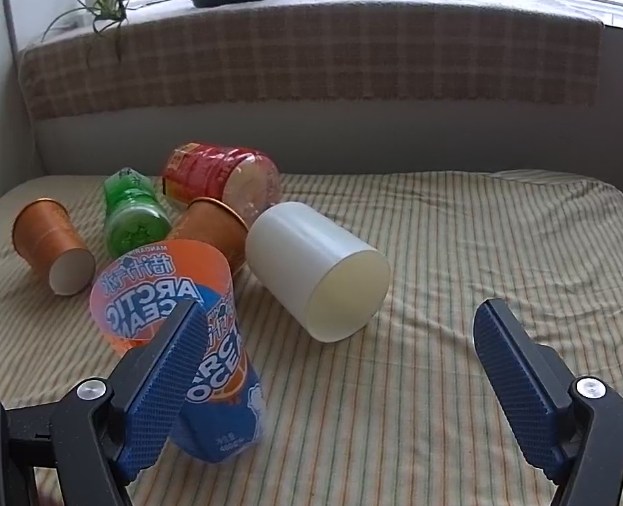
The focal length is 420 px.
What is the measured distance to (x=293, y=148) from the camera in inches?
22.47

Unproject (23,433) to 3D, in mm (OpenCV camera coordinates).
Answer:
(-60, 40, 65)

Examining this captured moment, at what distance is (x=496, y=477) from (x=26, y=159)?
31.10 inches

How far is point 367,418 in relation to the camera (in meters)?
0.242

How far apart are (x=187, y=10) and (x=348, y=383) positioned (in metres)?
0.558

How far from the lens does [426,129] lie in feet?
1.732

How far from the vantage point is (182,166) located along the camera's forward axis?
37.2 cm

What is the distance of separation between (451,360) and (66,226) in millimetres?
344

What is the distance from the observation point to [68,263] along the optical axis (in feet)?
1.058

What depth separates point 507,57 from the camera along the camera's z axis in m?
0.449

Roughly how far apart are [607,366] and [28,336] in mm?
458

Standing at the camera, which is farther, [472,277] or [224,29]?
[224,29]

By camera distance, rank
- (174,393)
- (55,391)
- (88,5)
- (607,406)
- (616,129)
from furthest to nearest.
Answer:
(88,5)
(616,129)
(55,391)
(174,393)
(607,406)

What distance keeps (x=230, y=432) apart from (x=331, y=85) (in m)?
0.441

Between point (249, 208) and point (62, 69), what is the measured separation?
451 mm

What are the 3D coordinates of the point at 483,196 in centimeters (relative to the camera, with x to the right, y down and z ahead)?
(18.2, -5.7, 41.4)

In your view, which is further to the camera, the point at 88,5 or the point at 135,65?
the point at 88,5

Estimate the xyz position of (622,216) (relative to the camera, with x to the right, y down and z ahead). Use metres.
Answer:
(0.335, -0.028, 0.359)

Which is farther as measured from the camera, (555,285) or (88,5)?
(88,5)

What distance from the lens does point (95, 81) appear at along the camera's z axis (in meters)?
0.541

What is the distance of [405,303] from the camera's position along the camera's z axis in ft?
1.029

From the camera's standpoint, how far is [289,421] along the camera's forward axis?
24.5 cm

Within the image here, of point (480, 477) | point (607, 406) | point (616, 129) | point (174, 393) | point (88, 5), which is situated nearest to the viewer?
point (607, 406)
